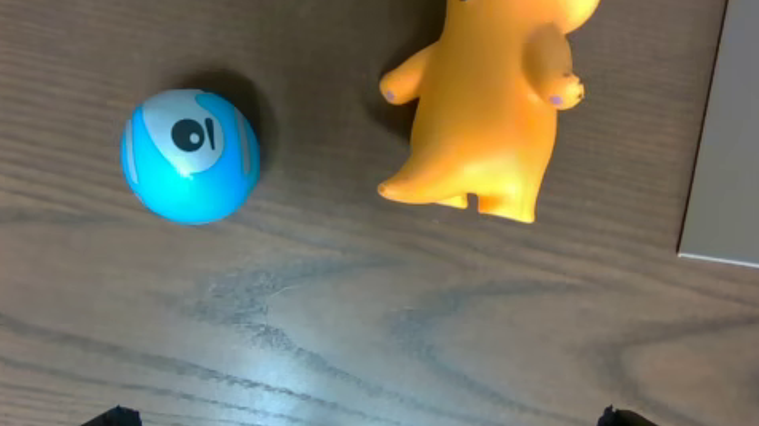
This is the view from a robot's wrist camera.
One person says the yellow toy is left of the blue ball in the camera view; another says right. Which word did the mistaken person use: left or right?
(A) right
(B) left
B
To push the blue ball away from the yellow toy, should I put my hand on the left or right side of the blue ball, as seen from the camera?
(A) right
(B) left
A
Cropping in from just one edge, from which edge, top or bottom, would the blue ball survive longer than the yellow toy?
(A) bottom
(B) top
B
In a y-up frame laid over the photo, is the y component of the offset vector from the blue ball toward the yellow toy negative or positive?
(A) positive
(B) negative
A
